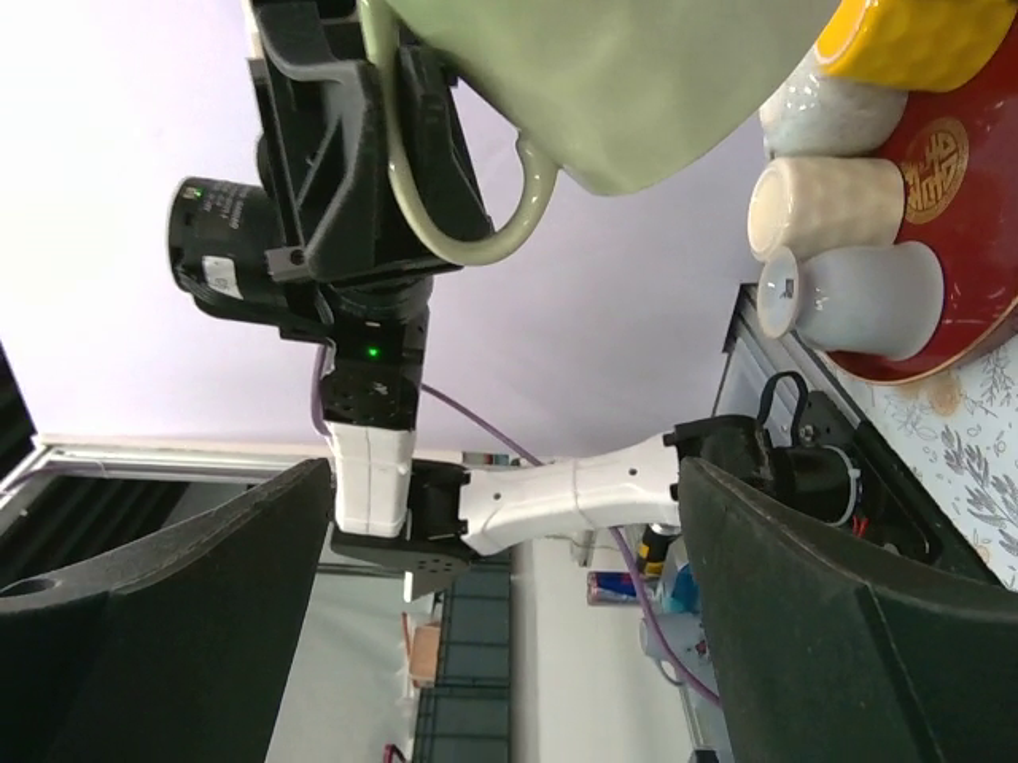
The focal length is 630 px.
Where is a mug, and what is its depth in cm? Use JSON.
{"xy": [870, 301], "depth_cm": 41.6}
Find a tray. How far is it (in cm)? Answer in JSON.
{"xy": [951, 143], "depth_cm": 41.2}
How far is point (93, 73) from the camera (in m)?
0.622
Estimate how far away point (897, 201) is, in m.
0.456
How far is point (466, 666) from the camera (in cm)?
242.6
